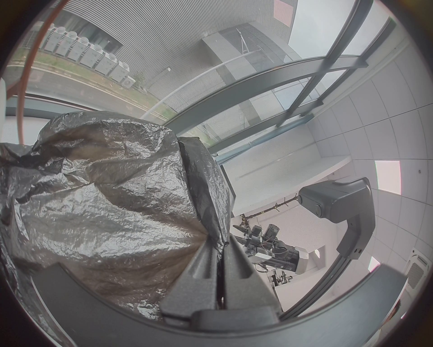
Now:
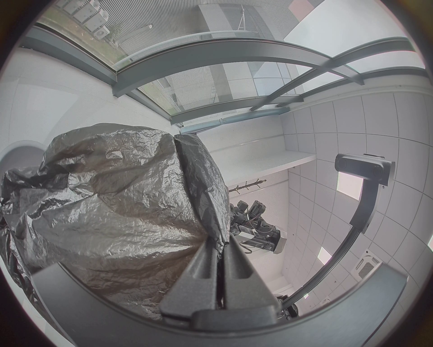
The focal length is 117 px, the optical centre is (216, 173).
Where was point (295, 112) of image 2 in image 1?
[319, 117]
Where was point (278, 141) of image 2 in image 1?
[312, 150]
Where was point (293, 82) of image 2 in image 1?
[304, 90]
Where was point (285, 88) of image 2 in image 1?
[300, 98]
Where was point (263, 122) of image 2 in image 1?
[291, 135]
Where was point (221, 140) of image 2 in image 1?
[255, 161]
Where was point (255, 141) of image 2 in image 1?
[288, 155]
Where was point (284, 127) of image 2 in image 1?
[314, 134]
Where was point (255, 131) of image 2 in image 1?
[285, 145]
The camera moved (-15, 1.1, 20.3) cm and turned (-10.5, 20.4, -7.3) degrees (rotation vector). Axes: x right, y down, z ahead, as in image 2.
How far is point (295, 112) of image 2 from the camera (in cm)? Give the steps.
In image 1: (319, 117)
Lens distortion: too large to triangulate
Depth ≈ 259.1 cm
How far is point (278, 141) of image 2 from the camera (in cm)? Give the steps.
In image 1: (312, 150)
Lens distortion: too large to triangulate
Depth ≈ 340.4 cm
